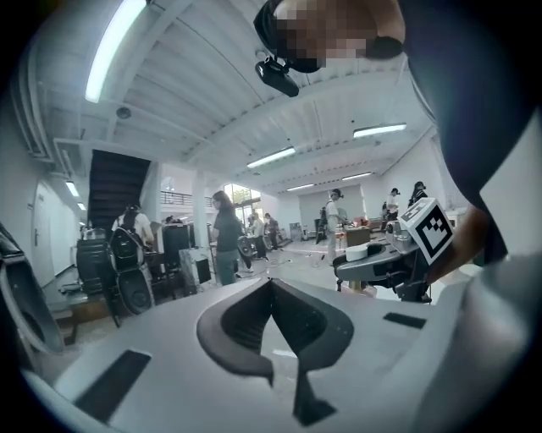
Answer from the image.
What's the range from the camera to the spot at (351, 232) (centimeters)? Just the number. 238
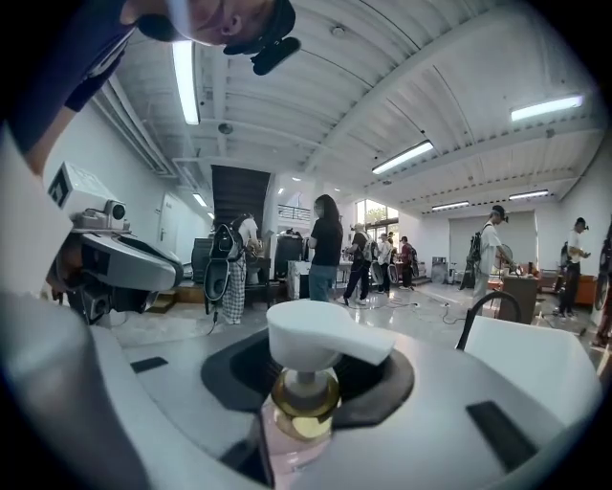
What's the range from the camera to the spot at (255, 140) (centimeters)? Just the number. 223
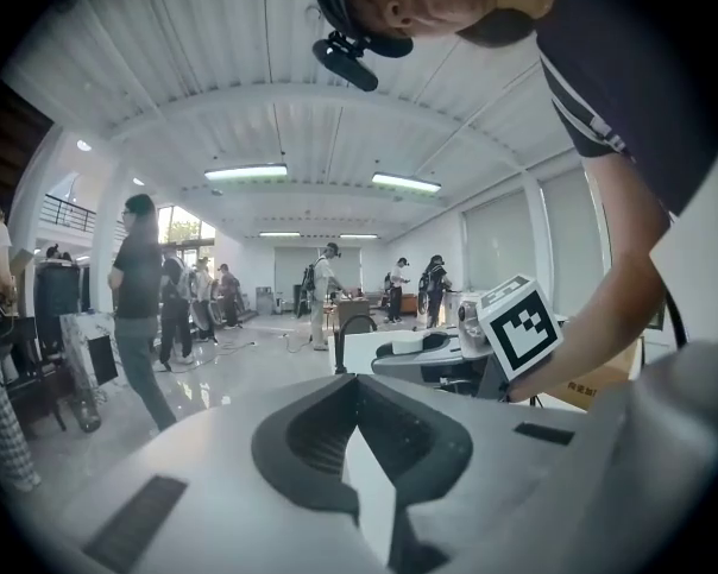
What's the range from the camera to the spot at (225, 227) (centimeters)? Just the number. 430
